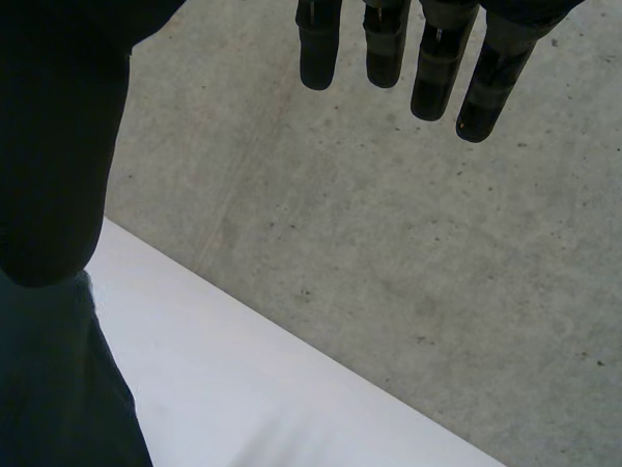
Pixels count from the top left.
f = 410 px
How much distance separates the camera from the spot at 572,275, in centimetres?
Approximately 60.7 centimeters.
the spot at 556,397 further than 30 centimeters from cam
Yes.
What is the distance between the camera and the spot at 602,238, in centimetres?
Approximately 59.5 centimeters.
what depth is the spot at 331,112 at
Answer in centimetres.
Approximately 69.1 centimeters.
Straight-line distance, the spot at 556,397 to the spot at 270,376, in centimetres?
Approximately 43.6 centimeters.
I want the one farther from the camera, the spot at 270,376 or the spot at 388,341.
The spot at 388,341.
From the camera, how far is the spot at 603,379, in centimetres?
Approximately 60.3 centimeters.
